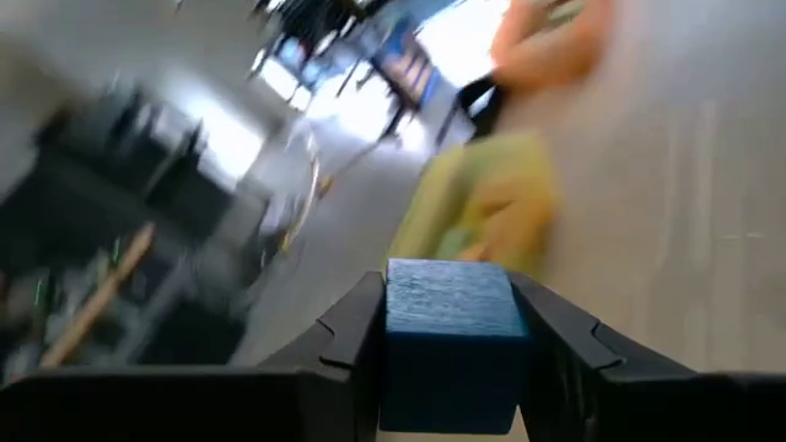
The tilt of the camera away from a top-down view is 58 deg.
